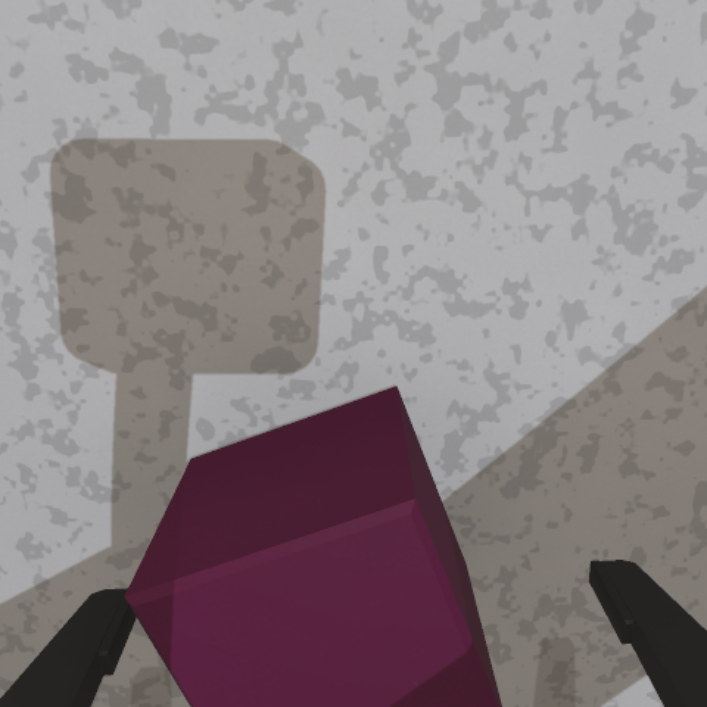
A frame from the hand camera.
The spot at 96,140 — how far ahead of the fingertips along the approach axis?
Roughly 2cm
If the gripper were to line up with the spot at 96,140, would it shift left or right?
Left
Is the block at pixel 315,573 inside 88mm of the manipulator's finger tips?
Yes
